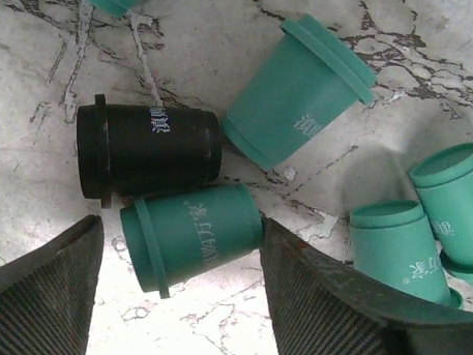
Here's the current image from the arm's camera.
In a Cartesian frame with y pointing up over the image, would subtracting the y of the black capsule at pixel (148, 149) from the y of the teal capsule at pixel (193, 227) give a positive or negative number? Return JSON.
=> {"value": "negative"}
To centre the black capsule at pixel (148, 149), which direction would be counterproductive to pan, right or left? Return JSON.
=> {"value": "right"}
